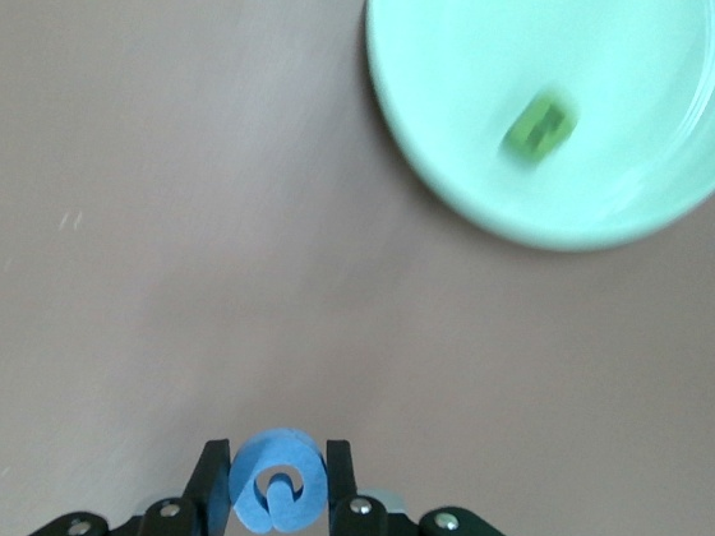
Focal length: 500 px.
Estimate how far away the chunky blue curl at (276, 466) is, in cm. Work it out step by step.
Actual size ≈ 3.2 cm
Opposite edges: (273, 429), (282, 532)
Size in pixels = √((282 − 273)² + (532 − 429)²) = 103 px
Distance from the camera = focal length × actual size ÷ size in pixels = 500 × 3.2 ÷ 103 = 15.5 cm
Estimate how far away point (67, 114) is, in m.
0.23
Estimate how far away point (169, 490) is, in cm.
26.0
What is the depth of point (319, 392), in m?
0.26
